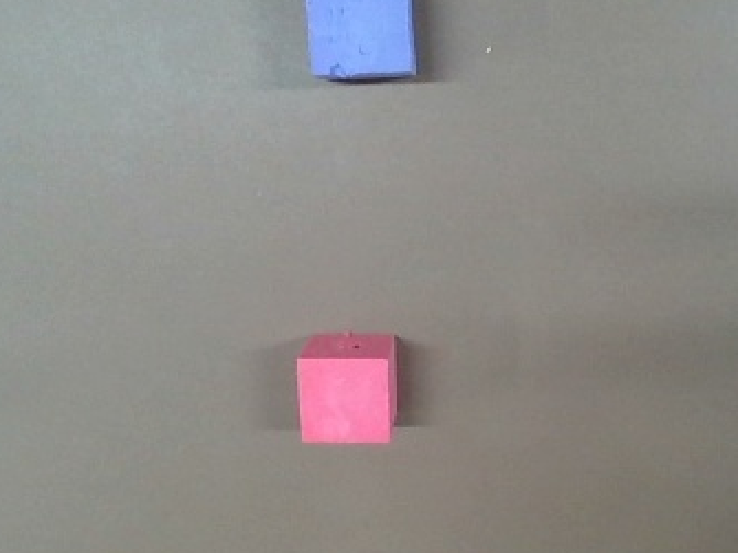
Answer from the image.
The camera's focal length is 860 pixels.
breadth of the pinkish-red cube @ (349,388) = 2.6 inches
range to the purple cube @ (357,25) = 20.1 inches
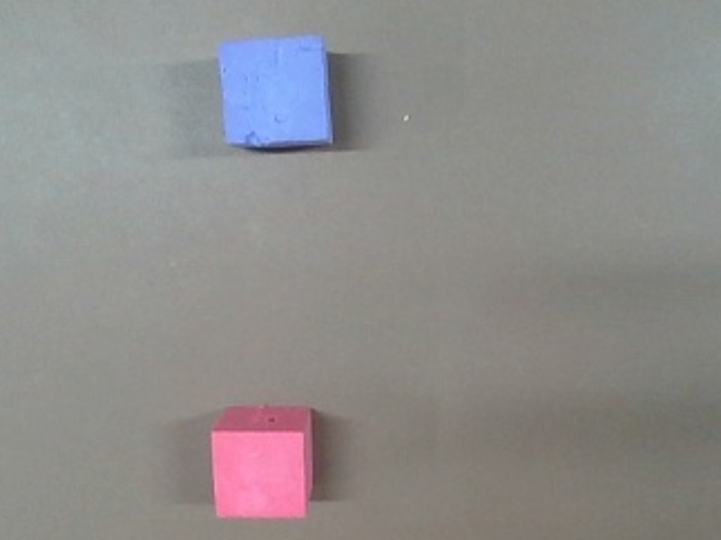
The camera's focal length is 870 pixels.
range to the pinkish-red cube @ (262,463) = 22.1 inches
